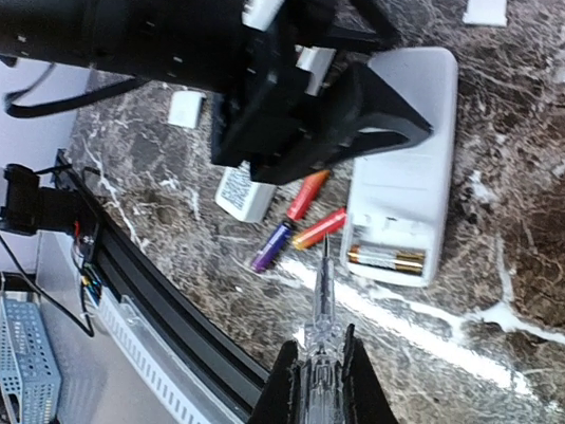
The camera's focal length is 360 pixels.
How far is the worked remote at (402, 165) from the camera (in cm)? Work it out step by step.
Real size ≈ 13.3 cm
Opposite edges: (386, 283), (419, 48)
Size in pixels = √((419 - 386)² + (283 - 48)²) = 237 px
Distance = focal length × real size / size in pixels = 360 × 13.3 / 237 = 20.2 cm
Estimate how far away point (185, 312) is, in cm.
28.8
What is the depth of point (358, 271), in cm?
19.8
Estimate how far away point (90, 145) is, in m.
0.473
